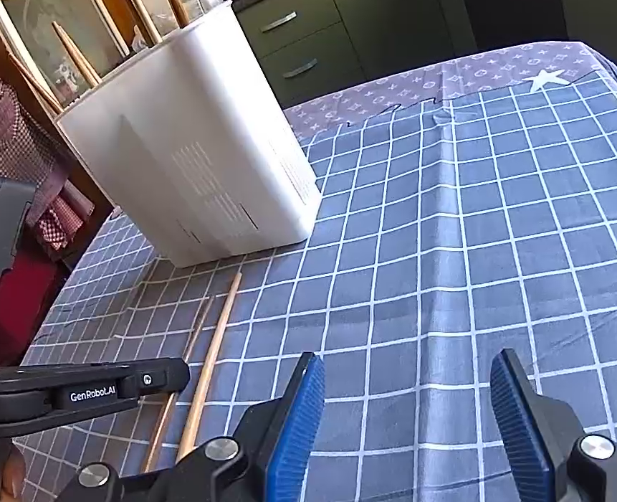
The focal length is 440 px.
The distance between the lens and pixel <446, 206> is 253 mm.
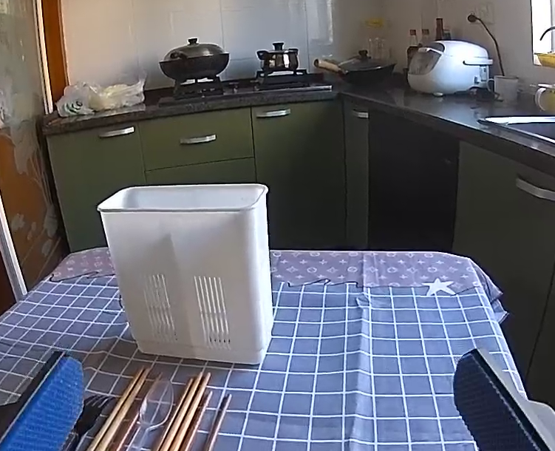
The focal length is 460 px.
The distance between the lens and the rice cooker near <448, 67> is 1523 mm.
